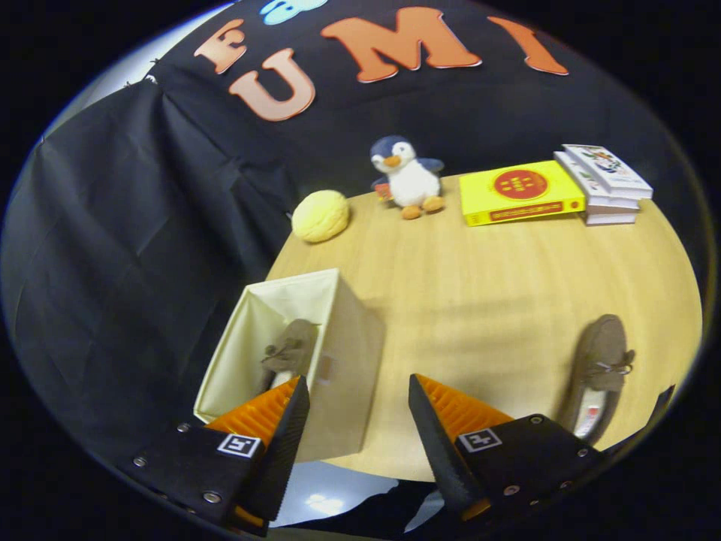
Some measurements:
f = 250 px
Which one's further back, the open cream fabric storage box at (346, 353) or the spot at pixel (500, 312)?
spot at pixel (500, 312)
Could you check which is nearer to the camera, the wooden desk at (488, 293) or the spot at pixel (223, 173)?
wooden desk at (488, 293)
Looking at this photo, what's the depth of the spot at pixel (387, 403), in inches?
12.3
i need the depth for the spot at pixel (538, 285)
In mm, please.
322
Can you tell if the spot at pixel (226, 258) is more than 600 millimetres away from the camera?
yep
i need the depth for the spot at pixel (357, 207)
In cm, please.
71.3
